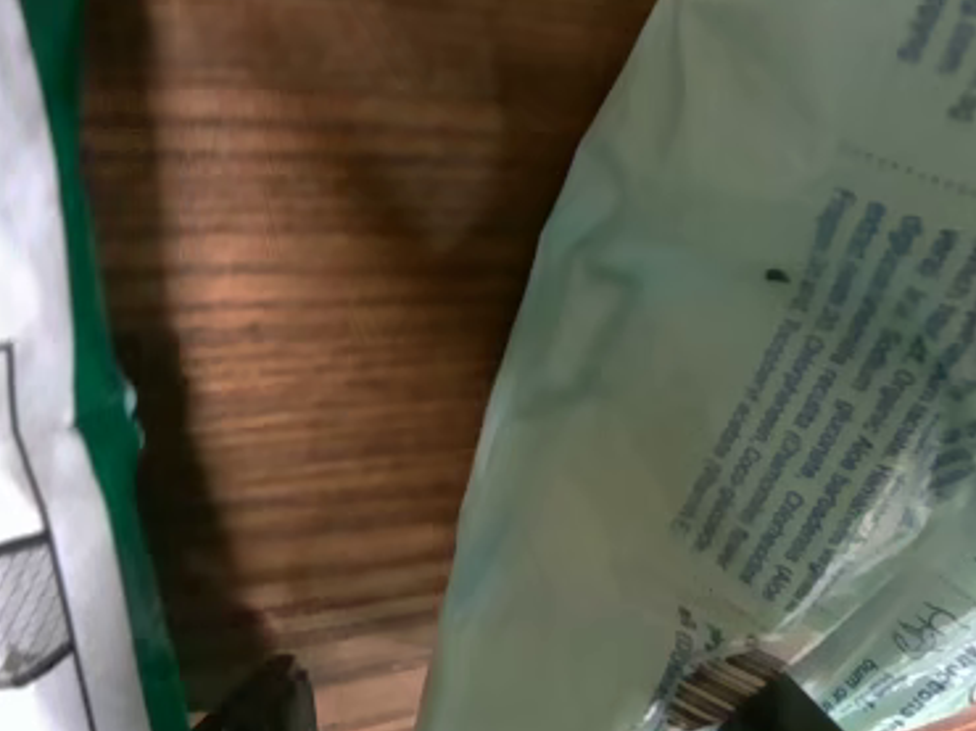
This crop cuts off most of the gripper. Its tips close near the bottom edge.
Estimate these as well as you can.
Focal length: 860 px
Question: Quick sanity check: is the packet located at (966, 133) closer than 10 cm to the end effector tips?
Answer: Yes.

